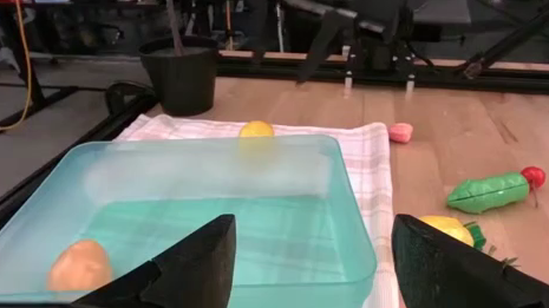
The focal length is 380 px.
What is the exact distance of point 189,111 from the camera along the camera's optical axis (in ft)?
1.912

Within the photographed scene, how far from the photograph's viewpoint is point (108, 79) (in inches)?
118.89

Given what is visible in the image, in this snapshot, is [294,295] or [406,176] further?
[406,176]

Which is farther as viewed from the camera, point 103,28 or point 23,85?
point 103,28

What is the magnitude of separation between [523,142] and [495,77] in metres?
0.200

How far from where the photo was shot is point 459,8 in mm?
943

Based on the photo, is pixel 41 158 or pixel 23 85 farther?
pixel 23 85

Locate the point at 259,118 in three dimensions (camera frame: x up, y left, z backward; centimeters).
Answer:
(5.2, 2.3, -57.1)

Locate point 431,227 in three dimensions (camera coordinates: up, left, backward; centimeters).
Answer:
(-1.8, -3.9, -9.4)

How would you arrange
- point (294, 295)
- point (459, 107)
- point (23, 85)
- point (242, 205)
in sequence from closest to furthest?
1. point (294, 295)
2. point (242, 205)
3. point (459, 107)
4. point (23, 85)

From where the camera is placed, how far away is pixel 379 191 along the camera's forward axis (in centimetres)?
38.9

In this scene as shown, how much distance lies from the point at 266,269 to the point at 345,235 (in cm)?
7.2

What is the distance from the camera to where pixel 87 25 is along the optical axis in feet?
11.687

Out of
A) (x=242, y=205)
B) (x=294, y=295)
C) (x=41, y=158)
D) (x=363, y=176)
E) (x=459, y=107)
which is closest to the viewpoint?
(x=294, y=295)

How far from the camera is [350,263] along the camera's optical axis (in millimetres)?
308

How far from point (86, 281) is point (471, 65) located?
63.4 centimetres

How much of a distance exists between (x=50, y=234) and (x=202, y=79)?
0.312m

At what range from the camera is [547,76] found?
0.645m

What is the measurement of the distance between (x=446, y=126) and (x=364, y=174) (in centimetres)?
18.8

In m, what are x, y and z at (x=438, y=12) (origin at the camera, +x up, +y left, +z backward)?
(0.337, -0.392, -0.912)

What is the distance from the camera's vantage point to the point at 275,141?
378mm

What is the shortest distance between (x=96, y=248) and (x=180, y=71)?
0.320 meters

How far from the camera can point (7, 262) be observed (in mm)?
268
